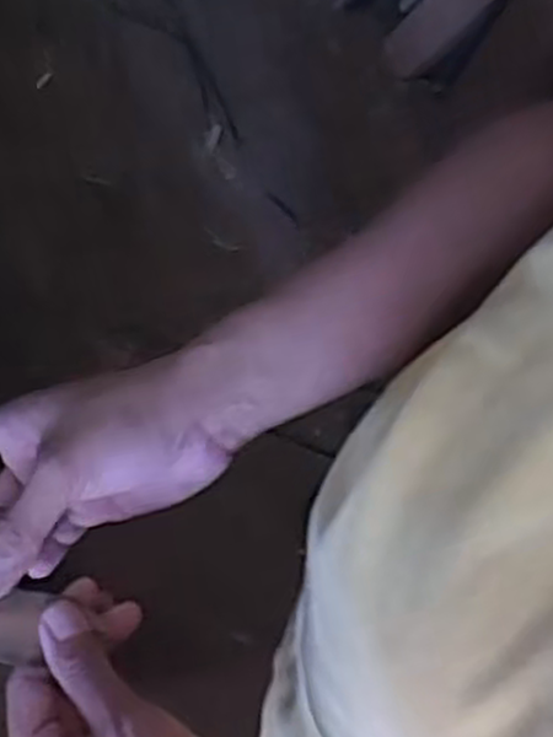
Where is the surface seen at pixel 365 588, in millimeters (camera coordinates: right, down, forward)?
(33, 78, 359)

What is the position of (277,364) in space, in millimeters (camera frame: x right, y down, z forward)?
(0, -4, 467)

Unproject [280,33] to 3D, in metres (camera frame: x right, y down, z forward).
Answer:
(0.007, -0.588, 1.578)

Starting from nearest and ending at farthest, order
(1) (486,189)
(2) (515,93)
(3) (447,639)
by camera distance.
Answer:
(3) (447,639), (1) (486,189), (2) (515,93)

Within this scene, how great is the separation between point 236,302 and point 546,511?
4.419 feet

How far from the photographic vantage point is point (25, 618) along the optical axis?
462mm

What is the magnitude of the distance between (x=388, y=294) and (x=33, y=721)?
0.25 meters

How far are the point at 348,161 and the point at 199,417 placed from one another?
4.038ft

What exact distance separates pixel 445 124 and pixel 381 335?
0.96 metres

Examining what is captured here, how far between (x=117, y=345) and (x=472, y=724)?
1333mm

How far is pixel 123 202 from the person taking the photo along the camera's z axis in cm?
156.4

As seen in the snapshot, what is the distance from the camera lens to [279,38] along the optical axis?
1.58 metres

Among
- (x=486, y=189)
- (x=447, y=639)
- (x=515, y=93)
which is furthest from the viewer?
(x=515, y=93)

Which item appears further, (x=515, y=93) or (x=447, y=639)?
(x=515, y=93)

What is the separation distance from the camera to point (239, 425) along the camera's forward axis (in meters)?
0.47

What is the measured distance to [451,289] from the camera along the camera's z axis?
47.9 centimetres

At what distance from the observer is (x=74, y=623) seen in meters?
0.46

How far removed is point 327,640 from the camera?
0.39 m

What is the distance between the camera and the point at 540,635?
0.28 m

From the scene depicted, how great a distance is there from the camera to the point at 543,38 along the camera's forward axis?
122.9 centimetres

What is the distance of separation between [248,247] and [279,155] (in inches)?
6.66

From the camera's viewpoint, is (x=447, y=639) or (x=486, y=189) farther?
(x=486, y=189)
